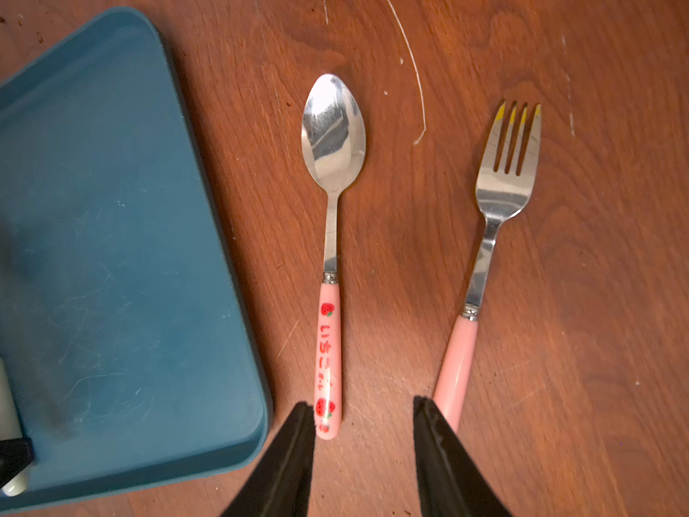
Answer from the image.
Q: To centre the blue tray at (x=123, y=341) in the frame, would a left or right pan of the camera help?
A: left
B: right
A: A: left
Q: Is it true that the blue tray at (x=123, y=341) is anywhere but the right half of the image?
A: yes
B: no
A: A: yes
